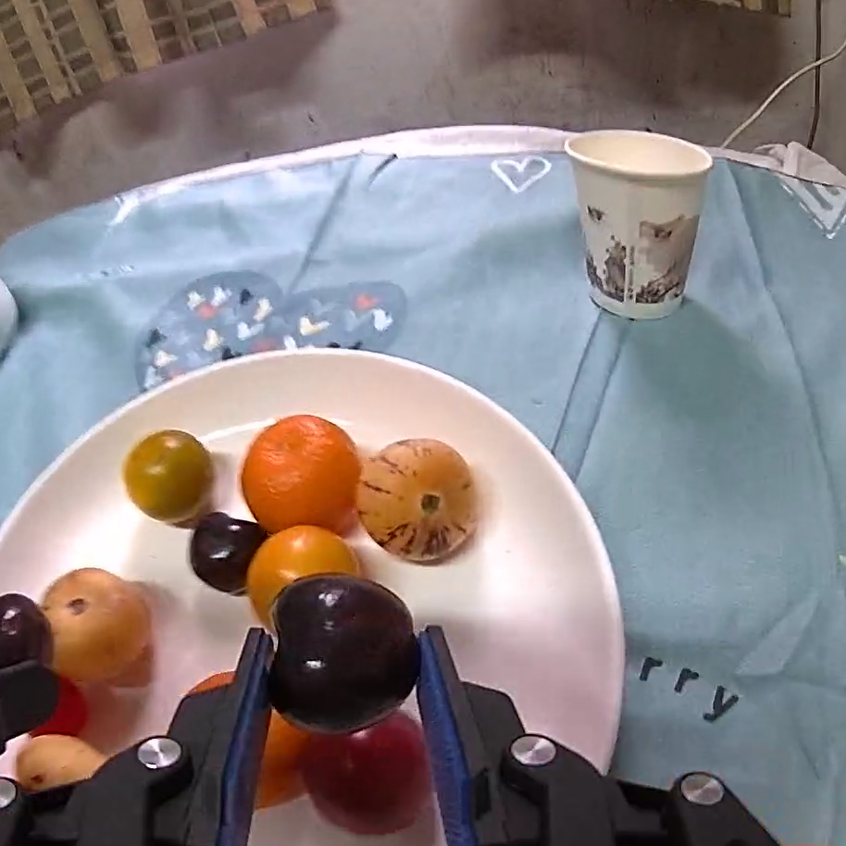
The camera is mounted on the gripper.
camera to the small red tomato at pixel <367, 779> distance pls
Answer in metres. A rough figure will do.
0.14 metres

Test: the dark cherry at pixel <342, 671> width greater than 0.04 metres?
No

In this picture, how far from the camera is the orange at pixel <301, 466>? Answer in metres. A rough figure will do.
0.19 metres

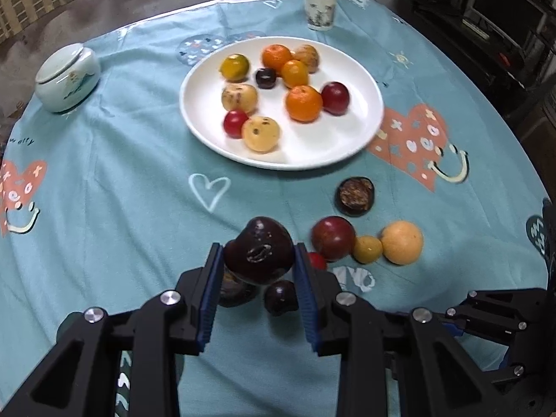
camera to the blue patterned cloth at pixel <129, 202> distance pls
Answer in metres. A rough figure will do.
0.26 metres

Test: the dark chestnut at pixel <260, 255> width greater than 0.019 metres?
Yes

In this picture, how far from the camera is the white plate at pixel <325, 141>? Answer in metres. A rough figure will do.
0.29 metres

